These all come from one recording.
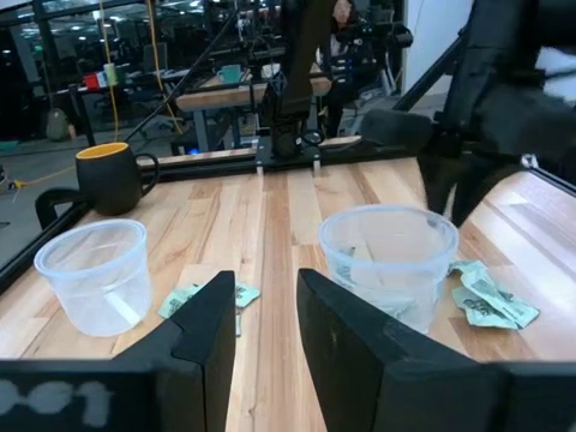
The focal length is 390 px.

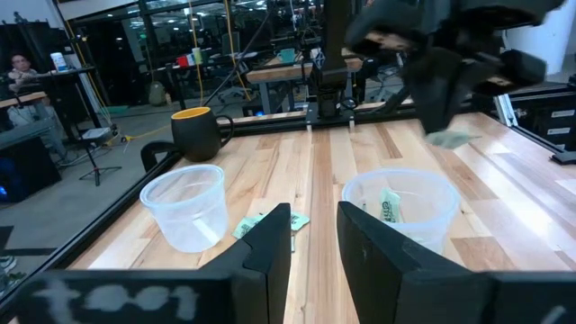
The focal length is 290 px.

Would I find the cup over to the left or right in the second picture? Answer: left
